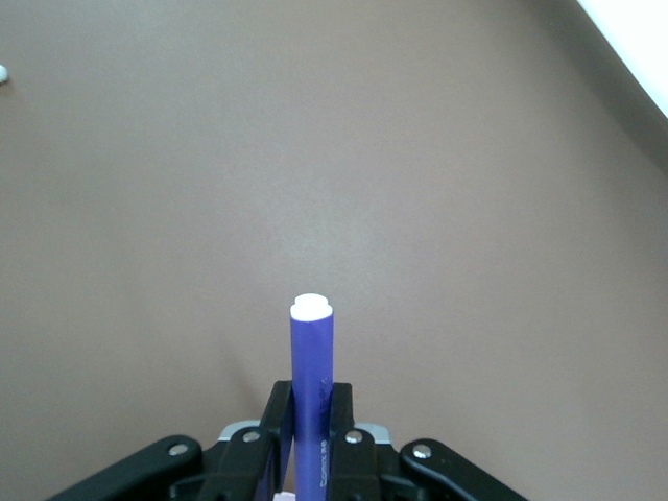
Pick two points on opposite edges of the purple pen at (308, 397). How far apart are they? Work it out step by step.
Actual size ≈ 1.3 cm
Opposite edges: (294, 397), (330, 397)
Size in the image = 330 − 294 = 36 px
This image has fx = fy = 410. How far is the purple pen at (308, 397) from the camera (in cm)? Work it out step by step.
Depth = focal length × actual size ÷ size in the image = 410 × 1.3 ÷ 36 = 14.8 cm
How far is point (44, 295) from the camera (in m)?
0.333
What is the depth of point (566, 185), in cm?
41.8
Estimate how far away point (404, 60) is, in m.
0.418
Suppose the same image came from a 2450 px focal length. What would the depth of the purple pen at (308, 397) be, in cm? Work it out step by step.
Depth = focal length × actual size ÷ size in the image = 2450 × 1.3 ÷ 36 = 88.5 cm
